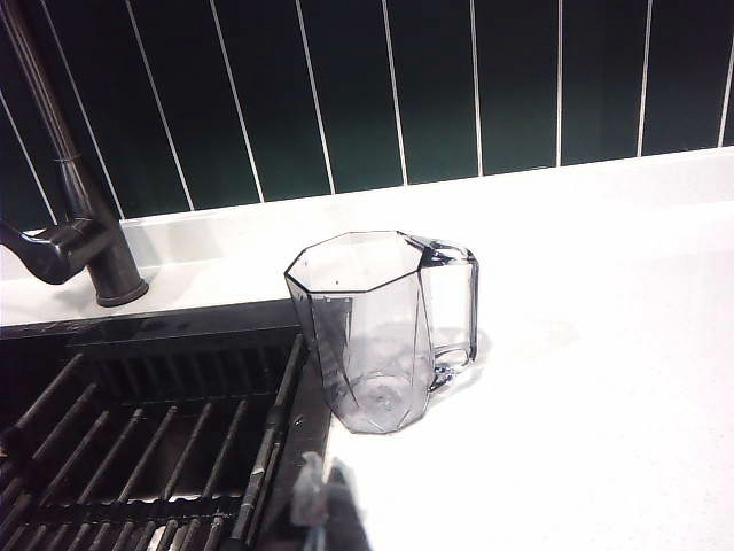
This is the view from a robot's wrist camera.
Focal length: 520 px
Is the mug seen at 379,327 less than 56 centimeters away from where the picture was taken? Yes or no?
yes
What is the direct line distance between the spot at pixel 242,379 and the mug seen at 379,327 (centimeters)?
22.5 centimeters
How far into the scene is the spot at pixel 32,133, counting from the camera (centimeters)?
53.4 centimeters
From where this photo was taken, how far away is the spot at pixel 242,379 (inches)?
17.8 inches
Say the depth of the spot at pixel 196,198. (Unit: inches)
22.1 inches
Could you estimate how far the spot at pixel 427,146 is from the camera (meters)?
0.525 meters
